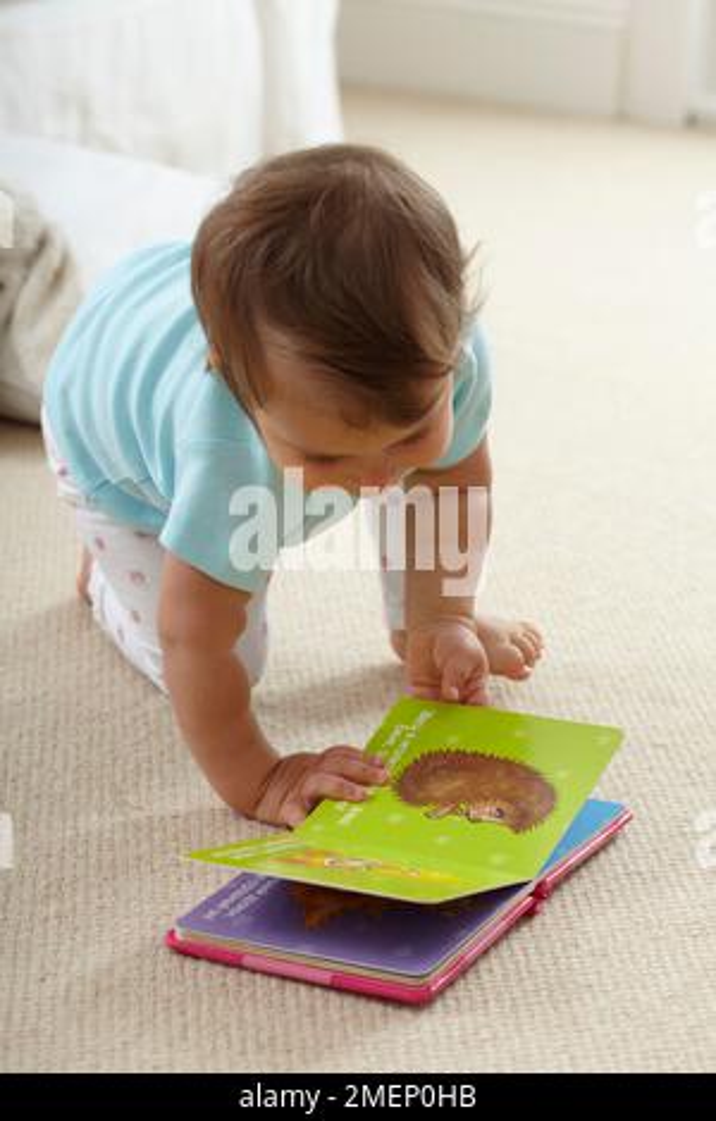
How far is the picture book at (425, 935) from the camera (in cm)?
149.1
